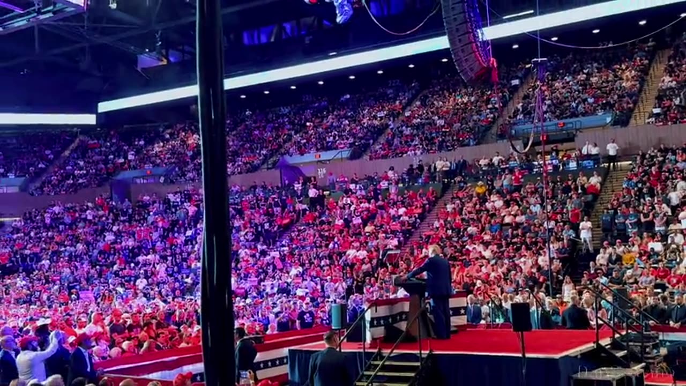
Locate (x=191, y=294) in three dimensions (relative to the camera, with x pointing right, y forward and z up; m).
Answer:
(-4.49, 21.47, -3.00)

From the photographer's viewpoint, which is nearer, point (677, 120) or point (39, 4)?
point (39, 4)

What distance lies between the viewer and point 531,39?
1078 inches

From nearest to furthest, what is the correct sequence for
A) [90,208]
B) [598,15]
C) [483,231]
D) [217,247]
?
[217,247] < [483,231] < [598,15] < [90,208]

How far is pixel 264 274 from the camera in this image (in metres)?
21.9

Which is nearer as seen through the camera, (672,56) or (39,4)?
(39,4)

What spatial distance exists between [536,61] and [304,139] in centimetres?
1925

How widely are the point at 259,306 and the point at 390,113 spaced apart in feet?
51.7

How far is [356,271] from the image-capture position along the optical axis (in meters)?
19.7

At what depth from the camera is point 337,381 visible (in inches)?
285

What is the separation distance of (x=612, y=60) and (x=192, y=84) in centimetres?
1783

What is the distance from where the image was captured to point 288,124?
114 feet

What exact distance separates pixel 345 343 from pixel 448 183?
14.1 meters

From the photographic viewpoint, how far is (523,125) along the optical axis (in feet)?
82.9

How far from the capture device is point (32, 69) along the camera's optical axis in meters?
34.2

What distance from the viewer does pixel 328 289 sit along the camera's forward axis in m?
18.8

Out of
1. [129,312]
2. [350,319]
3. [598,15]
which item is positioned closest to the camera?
[350,319]

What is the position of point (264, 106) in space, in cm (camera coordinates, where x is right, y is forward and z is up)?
(-403, 3719, 445)

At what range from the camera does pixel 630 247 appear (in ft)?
54.6

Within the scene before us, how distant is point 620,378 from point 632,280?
9.01 m

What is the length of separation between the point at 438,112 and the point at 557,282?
1356cm

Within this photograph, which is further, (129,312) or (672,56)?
(672,56)

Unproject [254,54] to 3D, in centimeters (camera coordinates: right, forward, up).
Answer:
(-401, 3272, 626)
